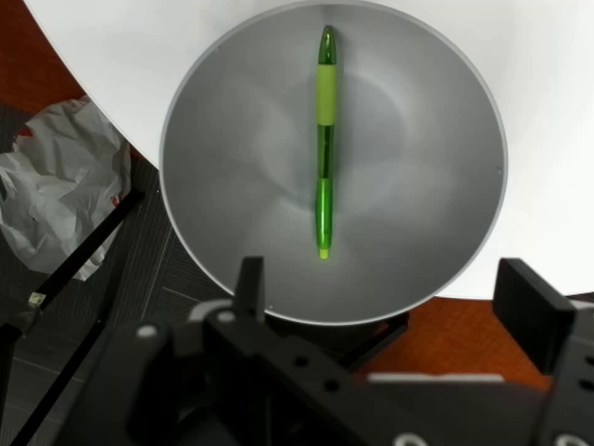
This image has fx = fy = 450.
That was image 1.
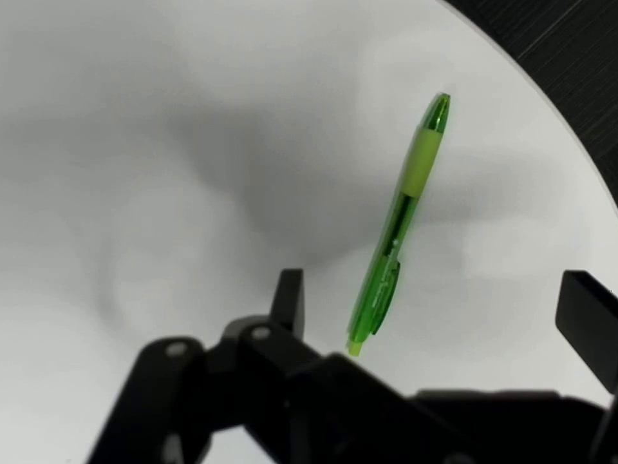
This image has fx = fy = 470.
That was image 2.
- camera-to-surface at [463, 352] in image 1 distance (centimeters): 138.4
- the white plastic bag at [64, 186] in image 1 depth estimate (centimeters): 88.0
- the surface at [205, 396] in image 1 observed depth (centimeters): 11.6
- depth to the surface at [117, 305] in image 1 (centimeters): 134.2
